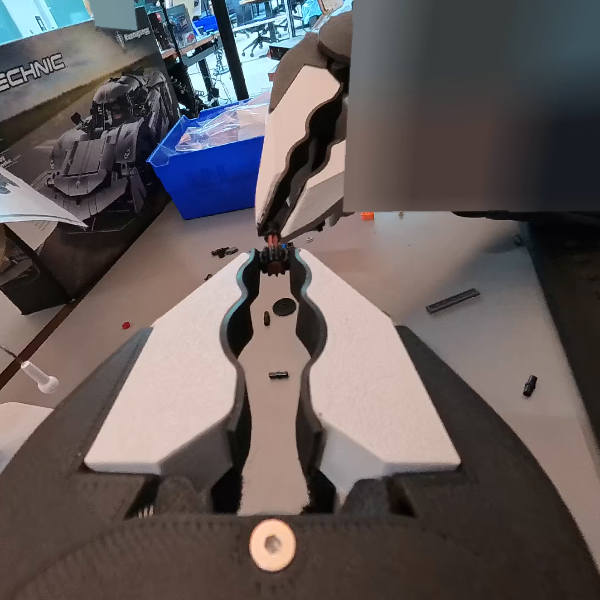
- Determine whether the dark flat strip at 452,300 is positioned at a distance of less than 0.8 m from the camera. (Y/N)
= Y
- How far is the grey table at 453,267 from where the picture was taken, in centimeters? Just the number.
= 37.1
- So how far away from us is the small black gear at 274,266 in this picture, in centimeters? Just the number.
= 14.2
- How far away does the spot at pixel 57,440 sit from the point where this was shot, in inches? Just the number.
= 2.5
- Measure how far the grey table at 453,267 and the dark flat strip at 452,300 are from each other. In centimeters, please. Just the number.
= 5.4
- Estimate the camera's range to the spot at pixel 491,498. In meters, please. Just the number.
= 0.061
